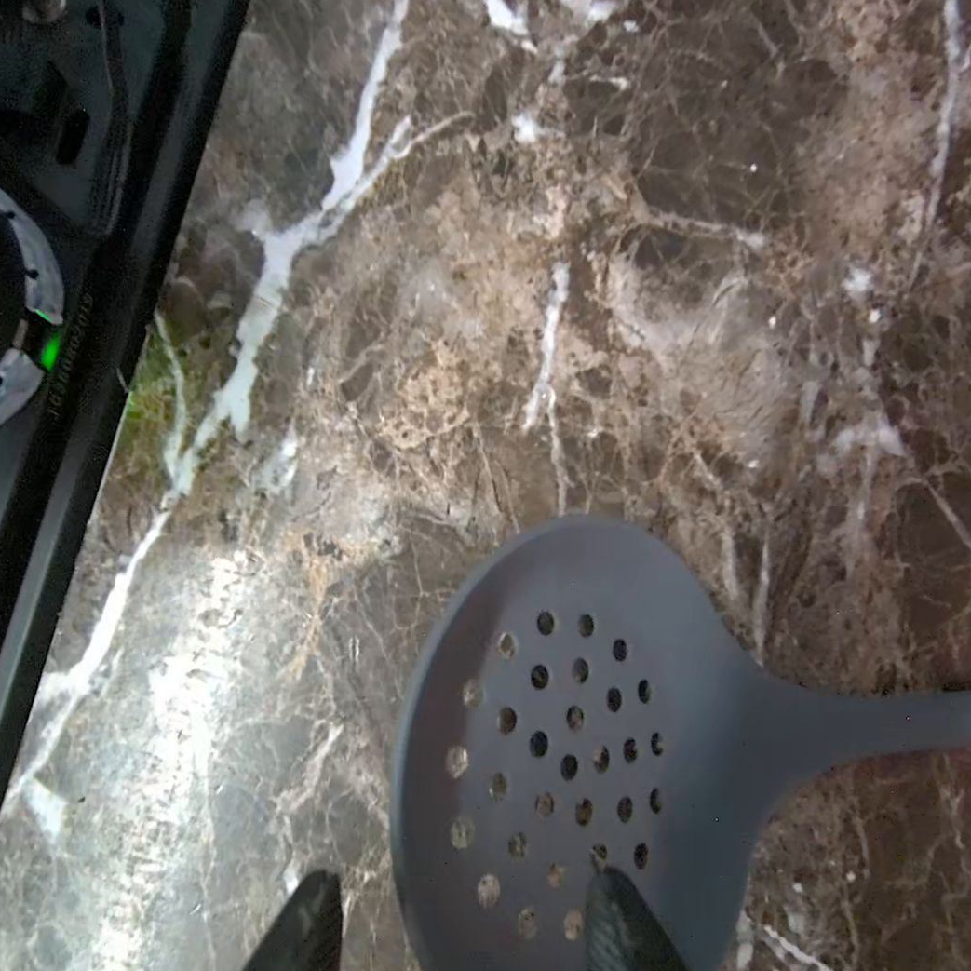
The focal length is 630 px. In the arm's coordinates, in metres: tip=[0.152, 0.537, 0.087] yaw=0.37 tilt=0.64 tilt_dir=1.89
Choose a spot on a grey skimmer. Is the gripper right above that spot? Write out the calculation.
Grey skimmer: pixel (567, 760)
Spot straight below the gripper: (456, 852)
Error right in the picture: about 0.026 m
Error up in the picture: about 0.014 m
Picture right, in the arm's axes = (cos(yaw), sin(yaw)) = (cos(0.37), sin(0.37)) = (0.932, 0.362)
Picture up, in the arm's axes = (-sin(yaw), cos(yaw)) = (-0.362, 0.932)
Move = error right * picture right + error up * picture up = 0.026 * (0.932, 0.362) + 0.014 * (-0.362, 0.932) = (0.019, 0.022) m
New position = tip + move = (0.152, 0.537) + (0.019, 0.022) = (0.171, 0.559) m
Distance to move = sqrt(0.019^2 + 0.022^2) = 0.029 m
Lined up (within 0.02 m)? 0.029 >= 0.02, so no
